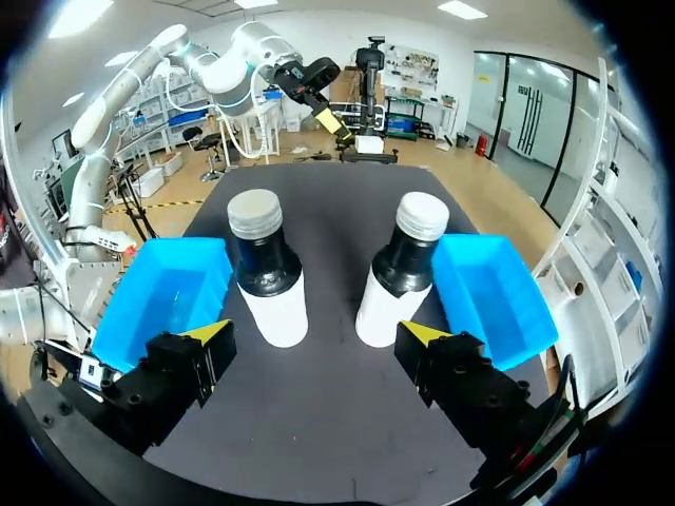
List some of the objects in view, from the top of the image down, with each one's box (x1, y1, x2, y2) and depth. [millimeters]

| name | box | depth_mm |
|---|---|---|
| cardboard box | [330, 66, 385, 104] | 3255 |
| blue plastic bin | [168, 110, 208, 125] | 3017 |
| white storage box | [286, 118, 301, 133] | 3609 |
| black office chair | [182, 126, 225, 182] | 1998 |
| red fire extinguisher | [476, 134, 489, 156] | 3068 |
| white storage box | [355, 136, 384, 154] | 2299 |
| white storage box | [155, 152, 182, 177] | 2346 |
| white storage box | [133, 168, 165, 198] | 2014 |
| black and white bottle | [227, 189, 308, 348] | 180 |
| black and white bottle | [355, 192, 449, 348] | 182 |
| blue plastic bin | [432, 235, 558, 370] | 317 |
| blue plastic bin | [93, 238, 232, 373] | 322 |

